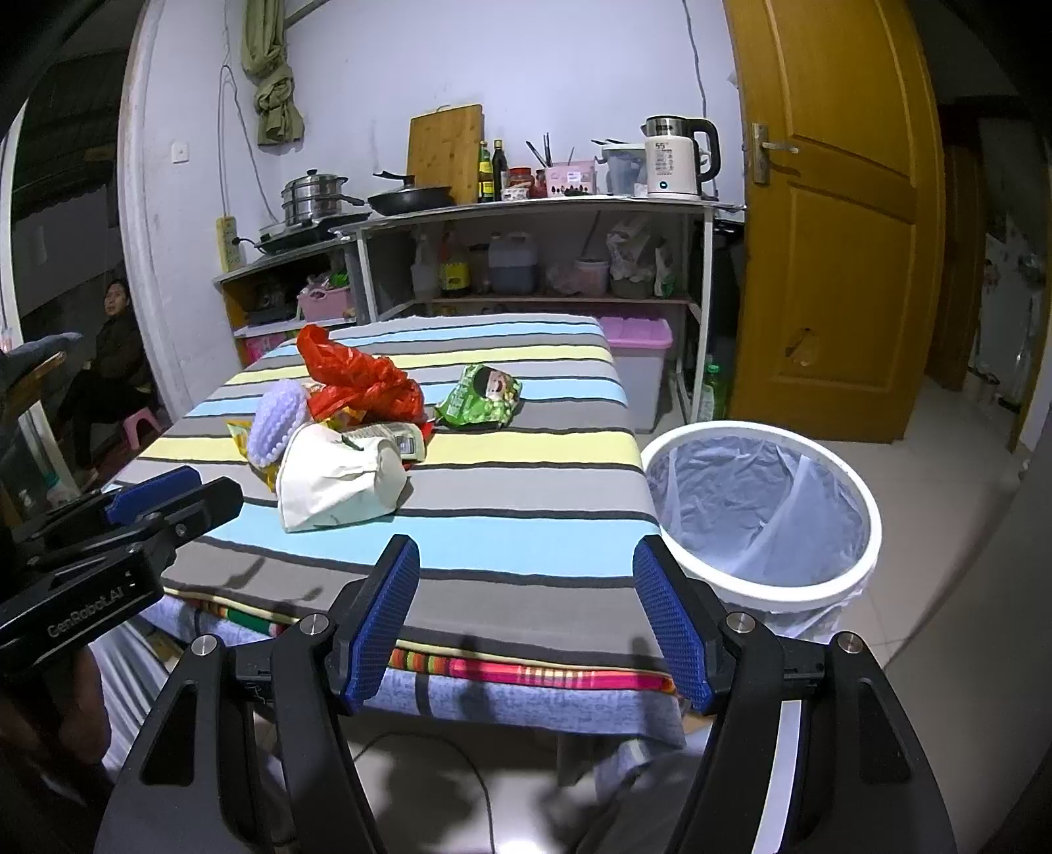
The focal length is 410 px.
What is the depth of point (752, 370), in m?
1.081
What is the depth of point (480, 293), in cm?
137.9
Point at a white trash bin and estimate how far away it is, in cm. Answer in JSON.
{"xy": [761, 514], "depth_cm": 41.9}
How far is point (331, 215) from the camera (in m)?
1.125
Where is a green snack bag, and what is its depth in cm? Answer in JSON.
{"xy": [484, 399], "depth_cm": 34.7}
